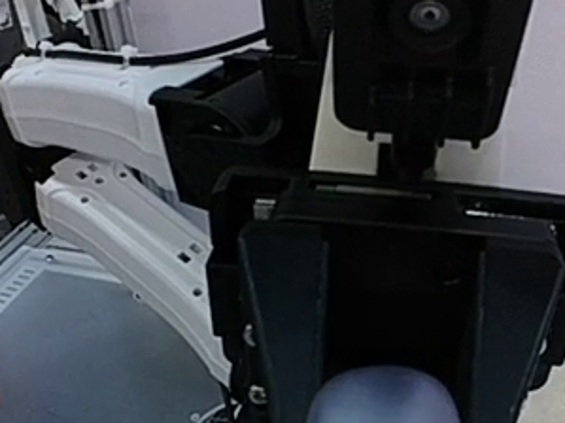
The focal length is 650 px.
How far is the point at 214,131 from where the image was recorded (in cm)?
27.4

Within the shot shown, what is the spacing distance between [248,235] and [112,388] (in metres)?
0.461

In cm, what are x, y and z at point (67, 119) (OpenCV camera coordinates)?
(-12.6, -5.5, 36.4)

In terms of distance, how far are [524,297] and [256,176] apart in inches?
3.03

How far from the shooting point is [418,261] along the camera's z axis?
15.0 cm

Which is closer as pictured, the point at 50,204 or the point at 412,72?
the point at 412,72

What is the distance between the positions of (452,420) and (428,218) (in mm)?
64

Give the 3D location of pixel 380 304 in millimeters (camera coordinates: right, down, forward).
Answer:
(24, 23, 157)

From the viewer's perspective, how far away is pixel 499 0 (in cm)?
10.1

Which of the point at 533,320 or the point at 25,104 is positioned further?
the point at 25,104

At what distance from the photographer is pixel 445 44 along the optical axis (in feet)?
0.368

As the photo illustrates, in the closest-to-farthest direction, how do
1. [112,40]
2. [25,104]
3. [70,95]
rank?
[70,95] < [25,104] < [112,40]

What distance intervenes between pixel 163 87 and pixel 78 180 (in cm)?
14.4

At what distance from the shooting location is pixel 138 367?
1.889 ft

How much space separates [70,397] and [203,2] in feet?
1.205

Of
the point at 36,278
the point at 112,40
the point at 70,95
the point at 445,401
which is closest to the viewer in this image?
the point at 445,401

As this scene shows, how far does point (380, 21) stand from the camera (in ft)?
0.363

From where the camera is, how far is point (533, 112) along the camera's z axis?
0.449m

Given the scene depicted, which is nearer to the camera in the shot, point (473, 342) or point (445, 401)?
point (445, 401)

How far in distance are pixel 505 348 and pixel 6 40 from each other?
7.312ft

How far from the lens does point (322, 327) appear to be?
131 mm

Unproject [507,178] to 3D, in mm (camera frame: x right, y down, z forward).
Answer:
(175, -28, 485)

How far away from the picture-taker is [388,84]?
4.83 inches
